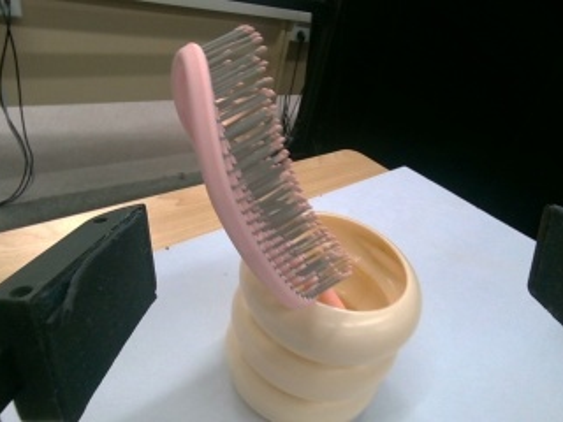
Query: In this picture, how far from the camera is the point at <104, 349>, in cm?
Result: It's 7.5cm away.
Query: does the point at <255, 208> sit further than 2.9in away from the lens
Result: yes
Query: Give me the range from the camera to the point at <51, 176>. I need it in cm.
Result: 153.6cm or so.
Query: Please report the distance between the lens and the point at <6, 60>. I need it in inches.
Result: Looks like 45.5in.
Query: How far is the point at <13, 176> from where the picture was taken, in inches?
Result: Maybe 58.8in.
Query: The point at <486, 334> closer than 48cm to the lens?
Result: yes
